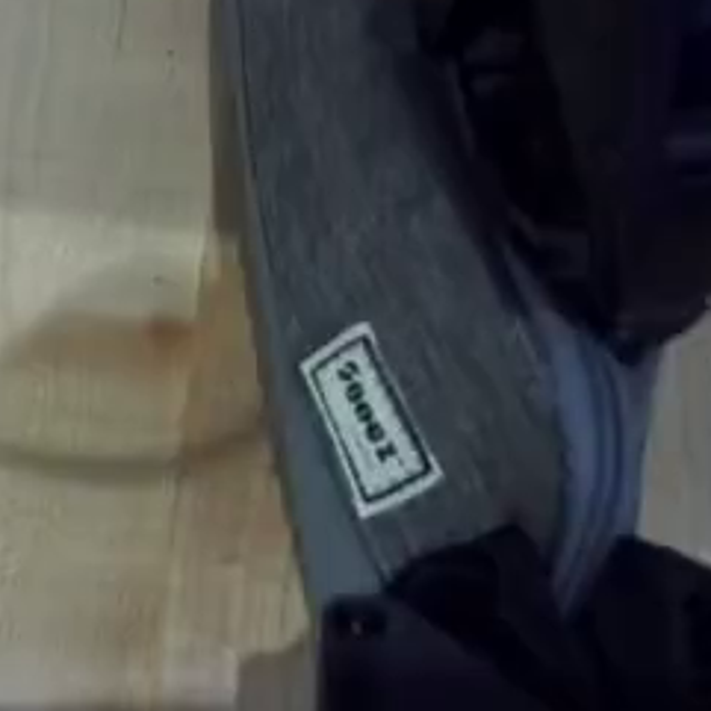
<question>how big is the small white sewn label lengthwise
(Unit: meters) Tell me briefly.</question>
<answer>0.03m end to end.</answer>
